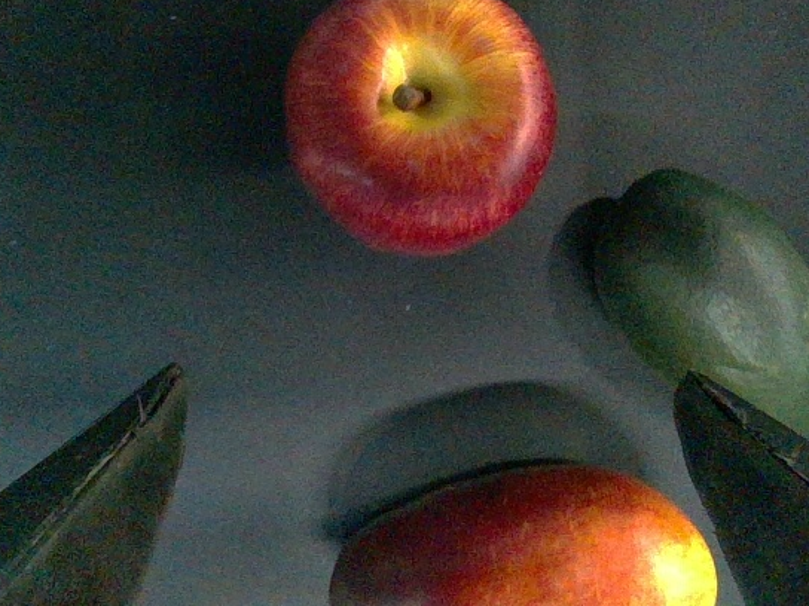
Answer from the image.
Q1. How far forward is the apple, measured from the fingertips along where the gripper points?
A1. Approximately 7.8 centimeters

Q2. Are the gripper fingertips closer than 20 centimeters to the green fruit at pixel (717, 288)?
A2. Yep

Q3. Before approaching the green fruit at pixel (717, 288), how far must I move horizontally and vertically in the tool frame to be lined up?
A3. 9.1 centimeters to the right, 2.6 centimeters down

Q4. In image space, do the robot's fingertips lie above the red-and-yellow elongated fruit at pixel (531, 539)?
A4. Yep

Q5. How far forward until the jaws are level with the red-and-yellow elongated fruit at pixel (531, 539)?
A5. Approximately 3.3 centimeters

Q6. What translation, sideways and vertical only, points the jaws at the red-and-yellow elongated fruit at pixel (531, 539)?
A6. 3.6 centimeters to the right, 9.1 centimeters down

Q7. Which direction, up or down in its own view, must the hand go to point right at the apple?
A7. Up

